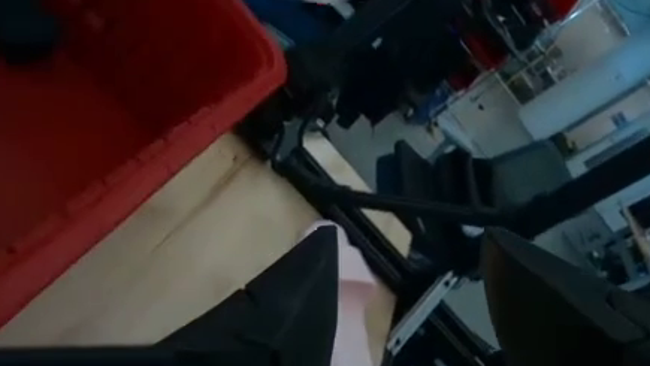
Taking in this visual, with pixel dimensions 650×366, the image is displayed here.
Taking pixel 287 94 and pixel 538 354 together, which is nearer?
pixel 538 354

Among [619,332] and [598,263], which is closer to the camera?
[619,332]

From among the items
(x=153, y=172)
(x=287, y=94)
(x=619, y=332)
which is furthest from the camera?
(x=287, y=94)

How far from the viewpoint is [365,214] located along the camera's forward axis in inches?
32.79

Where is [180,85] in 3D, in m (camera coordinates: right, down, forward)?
(-0.156, -0.106, 0.537)

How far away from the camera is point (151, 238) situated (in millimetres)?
534

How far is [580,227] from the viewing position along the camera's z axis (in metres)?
5.938

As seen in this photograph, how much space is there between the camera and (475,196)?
2031mm

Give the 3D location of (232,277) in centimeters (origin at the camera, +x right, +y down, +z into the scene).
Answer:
(-10.7, 11.0, 58.4)

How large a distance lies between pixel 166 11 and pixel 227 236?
0.269 m

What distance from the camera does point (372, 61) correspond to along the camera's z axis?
2.005 m

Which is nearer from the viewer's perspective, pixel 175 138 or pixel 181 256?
pixel 175 138

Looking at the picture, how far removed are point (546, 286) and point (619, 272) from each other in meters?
6.406

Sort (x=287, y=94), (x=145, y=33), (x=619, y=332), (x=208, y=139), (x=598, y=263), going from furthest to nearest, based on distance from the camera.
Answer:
(x=598, y=263), (x=287, y=94), (x=145, y=33), (x=208, y=139), (x=619, y=332)

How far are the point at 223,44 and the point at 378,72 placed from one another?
1609mm

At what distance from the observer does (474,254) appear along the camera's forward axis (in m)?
0.736

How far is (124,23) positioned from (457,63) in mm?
3637

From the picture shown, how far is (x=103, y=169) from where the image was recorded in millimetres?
526

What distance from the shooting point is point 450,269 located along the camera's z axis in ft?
2.486

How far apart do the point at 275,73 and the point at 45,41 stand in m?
0.245

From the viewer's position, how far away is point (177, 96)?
544 millimetres

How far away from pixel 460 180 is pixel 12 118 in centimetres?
186.7

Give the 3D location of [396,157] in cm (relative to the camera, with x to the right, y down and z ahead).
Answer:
(32.0, -11.3, 212.2)
